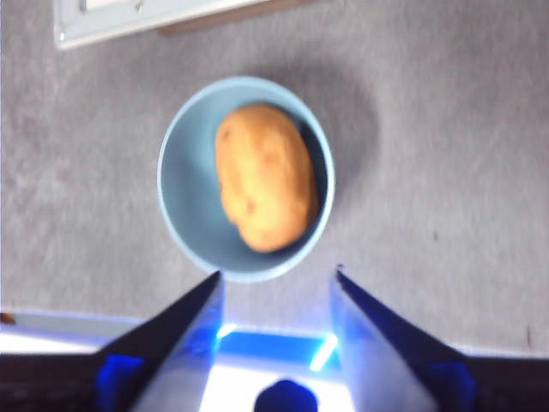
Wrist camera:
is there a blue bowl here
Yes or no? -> Yes.
